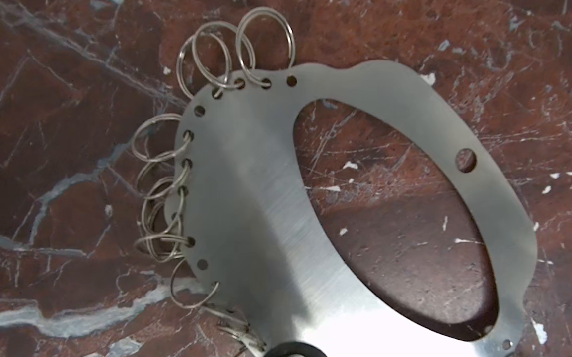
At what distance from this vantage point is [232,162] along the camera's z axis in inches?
5.44

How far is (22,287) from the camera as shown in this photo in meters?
0.144

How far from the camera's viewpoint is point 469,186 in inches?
5.34

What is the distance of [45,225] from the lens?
5.62 inches

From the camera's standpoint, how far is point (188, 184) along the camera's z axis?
0.140 meters

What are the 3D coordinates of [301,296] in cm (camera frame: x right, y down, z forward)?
(0.7, 4.7, 13.7)

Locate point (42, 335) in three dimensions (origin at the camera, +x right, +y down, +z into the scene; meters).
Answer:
(-0.108, 0.066, 0.145)

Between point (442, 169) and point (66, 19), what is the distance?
15.7 centimetres

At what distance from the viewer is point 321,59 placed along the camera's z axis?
0.136 meters

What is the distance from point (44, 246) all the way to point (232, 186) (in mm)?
85

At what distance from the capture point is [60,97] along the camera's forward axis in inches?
5.53

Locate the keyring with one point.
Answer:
[184, 191]

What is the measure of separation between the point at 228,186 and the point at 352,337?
8.0 cm

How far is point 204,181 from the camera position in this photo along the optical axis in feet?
0.457

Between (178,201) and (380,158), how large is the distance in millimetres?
84
